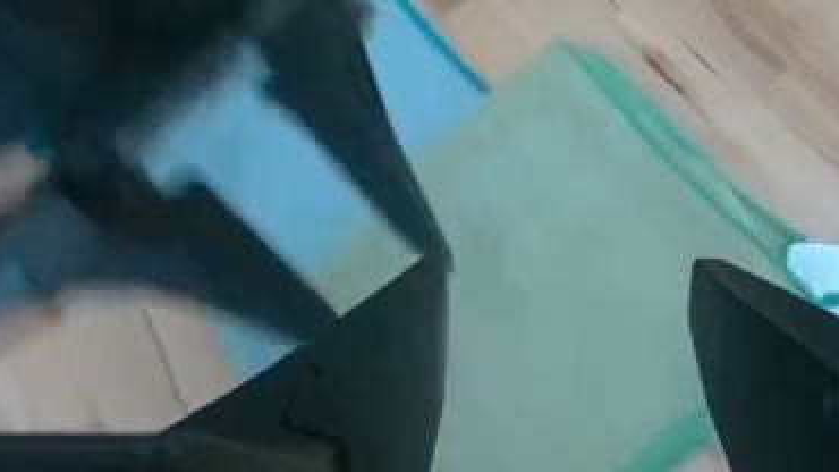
**Question:** To slide the green towel located at (583, 203) toward the centre of the photo, which side of it should I push, left or right?
**Answer:** Right.

**Question:** Which vertical edge of the picture, right or left, is furthest from the white tag located at (837, 268)?
**Answer:** Left.

